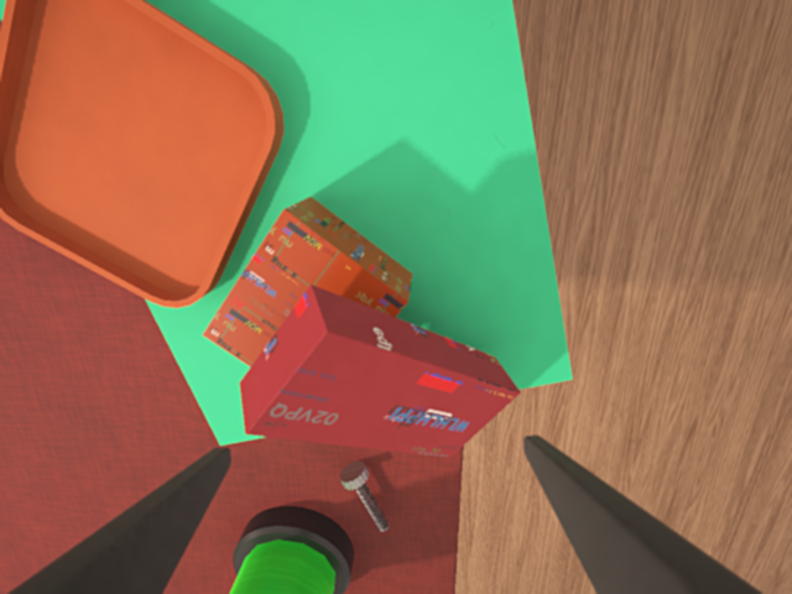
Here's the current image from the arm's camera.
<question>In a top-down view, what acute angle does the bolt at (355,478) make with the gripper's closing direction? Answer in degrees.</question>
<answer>68</answer>
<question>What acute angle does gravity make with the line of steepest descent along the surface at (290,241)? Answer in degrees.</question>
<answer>90</answer>
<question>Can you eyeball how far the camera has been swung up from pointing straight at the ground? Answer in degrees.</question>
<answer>21</answer>
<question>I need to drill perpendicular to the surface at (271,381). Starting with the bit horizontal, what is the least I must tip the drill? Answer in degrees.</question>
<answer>32</answer>
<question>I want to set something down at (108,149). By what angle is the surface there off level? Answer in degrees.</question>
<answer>0</answer>
